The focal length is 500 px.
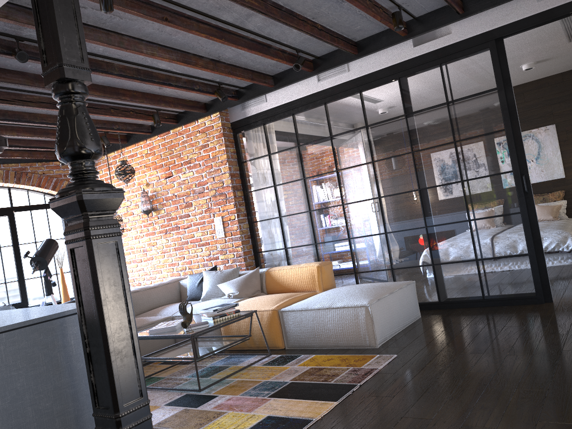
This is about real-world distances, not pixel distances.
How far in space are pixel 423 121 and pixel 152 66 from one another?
2621 millimetres

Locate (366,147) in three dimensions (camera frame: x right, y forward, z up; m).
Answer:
(0.84, 5.16, 0.73)

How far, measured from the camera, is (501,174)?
175 inches

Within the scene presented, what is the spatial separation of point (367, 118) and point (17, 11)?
10.6 feet

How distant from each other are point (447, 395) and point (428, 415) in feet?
0.86

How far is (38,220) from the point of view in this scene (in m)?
41.2

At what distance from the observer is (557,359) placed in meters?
2.88

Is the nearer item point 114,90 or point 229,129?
point 114,90

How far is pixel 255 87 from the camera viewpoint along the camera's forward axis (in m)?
5.60

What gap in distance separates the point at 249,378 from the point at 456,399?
1.54m

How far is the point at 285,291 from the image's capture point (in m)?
5.16

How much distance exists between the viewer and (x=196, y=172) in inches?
247

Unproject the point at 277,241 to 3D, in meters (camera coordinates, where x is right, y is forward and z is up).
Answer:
(-0.10, 5.89, -0.28)

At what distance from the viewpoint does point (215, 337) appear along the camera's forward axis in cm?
428

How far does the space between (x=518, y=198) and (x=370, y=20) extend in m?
2.05

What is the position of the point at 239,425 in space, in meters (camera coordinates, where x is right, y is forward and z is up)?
(-0.25, 2.69, -1.13)

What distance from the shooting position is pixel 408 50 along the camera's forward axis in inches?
189

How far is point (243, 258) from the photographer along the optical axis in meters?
5.94

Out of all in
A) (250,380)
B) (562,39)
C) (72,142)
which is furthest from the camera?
(562,39)

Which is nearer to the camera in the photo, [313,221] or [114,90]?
[114,90]

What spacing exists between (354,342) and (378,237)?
5.02ft

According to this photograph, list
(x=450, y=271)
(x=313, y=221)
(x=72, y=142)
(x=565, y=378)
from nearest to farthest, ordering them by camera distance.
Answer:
(x=72, y=142), (x=565, y=378), (x=450, y=271), (x=313, y=221)

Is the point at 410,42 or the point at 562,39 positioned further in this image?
the point at 562,39
